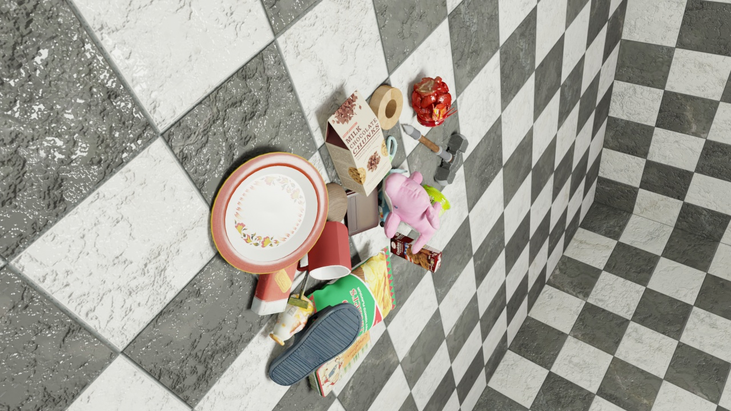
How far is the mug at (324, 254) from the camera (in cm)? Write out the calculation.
Opposite edges: (327, 221), (327, 280)
Real size: about 12.2 cm
Size in the image = 280 - 221 = 59 px
Focal length: about 520 px
Depth = focal length * real size / size in the image = 520 * 12.2 / 59 = 107.5 cm
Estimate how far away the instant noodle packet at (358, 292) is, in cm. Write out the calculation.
Opposite edges: (312, 302), (391, 254)
Real size: about 22.4 cm
Size in the image = sqrt((391 - 312)^2 + (302 - 254)^2) = 92 px
Depth = focal length * real size / size in the image = 520 * 22.4 / 92 = 126.6 cm
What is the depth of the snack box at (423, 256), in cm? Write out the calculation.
Opposite edges: (390, 240), (440, 264)
Real size: about 14.7 cm
Size in the image = sqrt((440 - 390)^2 + (264 - 240)^2) = 55 px
Depth = focal length * real size / size in the image = 520 * 14.7 / 55 = 139.0 cm
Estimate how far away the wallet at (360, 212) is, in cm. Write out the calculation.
Opposite edges: (352, 191), (352, 235)
Real size: about 10.4 cm
Size in the image = 235 - 191 = 44 px
Depth = focal length * real size / size in the image = 520 * 10.4 / 44 = 122.9 cm
